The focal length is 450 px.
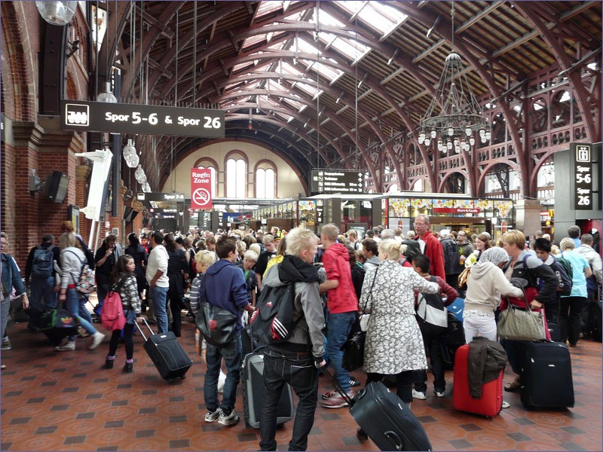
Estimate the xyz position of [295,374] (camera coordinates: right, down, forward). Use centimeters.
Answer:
(-3, 88, 266)

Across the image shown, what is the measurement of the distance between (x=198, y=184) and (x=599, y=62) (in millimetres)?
13801

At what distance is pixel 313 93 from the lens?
30828 millimetres

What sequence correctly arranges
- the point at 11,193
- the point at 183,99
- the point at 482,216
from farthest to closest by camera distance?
1. the point at 183,99
2. the point at 482,216
3. the point at 11,193

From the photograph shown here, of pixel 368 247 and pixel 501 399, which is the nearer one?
pixel 501 399

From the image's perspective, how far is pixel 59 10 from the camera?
11.8 feet

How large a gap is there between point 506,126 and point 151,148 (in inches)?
679

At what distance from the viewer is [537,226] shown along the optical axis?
17.6 metres

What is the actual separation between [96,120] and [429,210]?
1230 cm

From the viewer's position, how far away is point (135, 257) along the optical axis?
662cm

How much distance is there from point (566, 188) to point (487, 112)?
1129 cm

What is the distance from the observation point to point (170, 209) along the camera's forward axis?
115ft

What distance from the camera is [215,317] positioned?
11.2 feet

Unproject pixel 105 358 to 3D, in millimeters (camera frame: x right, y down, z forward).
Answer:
(-2219, 1509, 5105)

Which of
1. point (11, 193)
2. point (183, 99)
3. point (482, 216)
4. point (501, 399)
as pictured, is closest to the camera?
point (501, 399)

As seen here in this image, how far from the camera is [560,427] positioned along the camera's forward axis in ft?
11.3

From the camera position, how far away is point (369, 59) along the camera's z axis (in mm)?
23625

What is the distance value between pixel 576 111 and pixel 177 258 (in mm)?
19163

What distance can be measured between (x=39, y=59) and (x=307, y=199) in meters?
12.2

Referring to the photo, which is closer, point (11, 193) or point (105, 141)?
point (11, 193)

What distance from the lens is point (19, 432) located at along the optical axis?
3.33 meters

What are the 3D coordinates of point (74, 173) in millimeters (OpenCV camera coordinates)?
(-4280, -987, 8477)

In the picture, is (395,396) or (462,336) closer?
(395,396)
